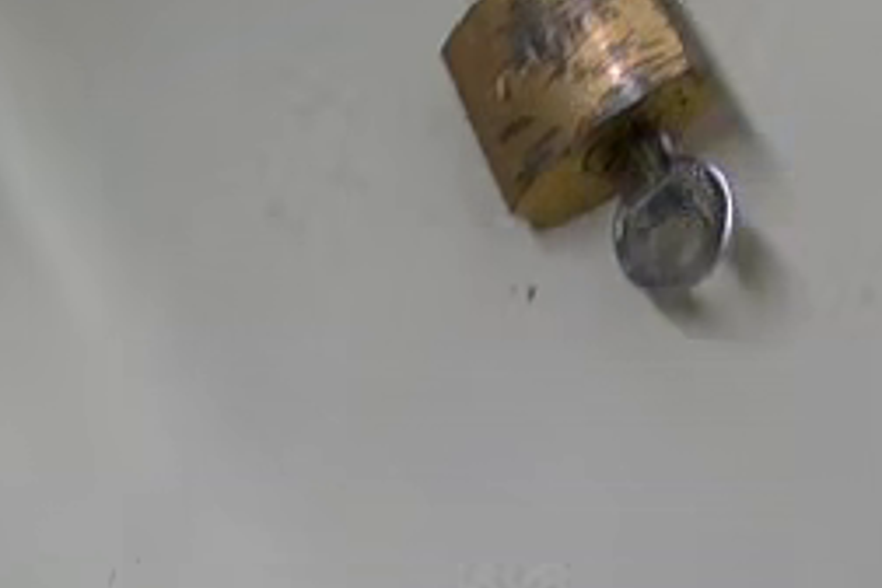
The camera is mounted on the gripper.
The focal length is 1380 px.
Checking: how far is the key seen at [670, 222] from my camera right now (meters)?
0.14 meters
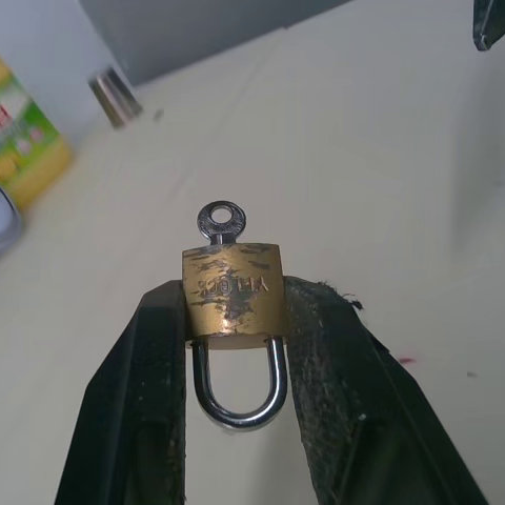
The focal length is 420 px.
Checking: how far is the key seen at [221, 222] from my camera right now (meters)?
0.10 meters
